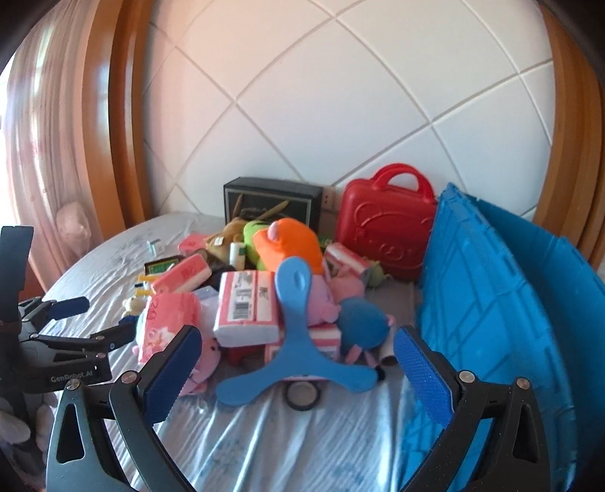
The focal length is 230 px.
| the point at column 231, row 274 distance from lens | 0.369m |
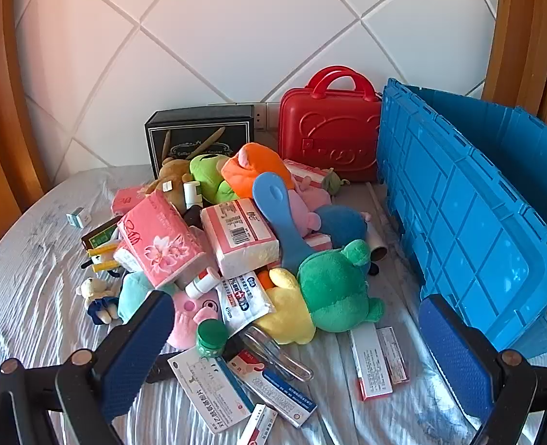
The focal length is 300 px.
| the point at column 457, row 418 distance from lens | 0.293m |
